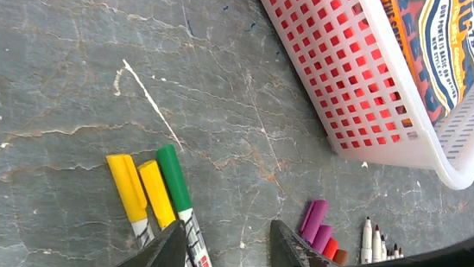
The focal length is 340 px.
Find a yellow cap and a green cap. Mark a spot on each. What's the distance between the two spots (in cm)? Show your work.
Yellow cap: at (122, 168), depth ≈ 19.2 cm
Green cap: at (167, 155), depth ≈ 20.7 cm
Gap across the image ≈ 2.4 cm
Depth gap = 20.7 − 19.2 = 1.5 cm
Distance = √(gap across the image² + depth gap²) = √(2.4² + 1.5²) = 2.8 cm
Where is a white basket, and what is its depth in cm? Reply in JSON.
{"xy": [350, 65], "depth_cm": 24.1}
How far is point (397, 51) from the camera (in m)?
0.201
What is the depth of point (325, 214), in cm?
30.4
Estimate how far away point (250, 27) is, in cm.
28.0
